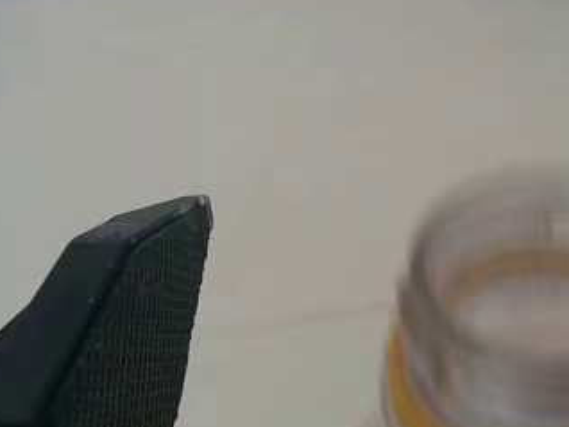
Out of pixel (178, 370) and pixel (81, 327), closest to the camera is pixel (81, 327).
Looking through the camera, pixel (92, 356) is about 6.9 cm away.
The distance of pixel (92, 356) from pixel (176, 406) is about 2.6 cm.
Pixel (142, 417) lies at a distance from pixel (54, 276) of about 1.8 cm.
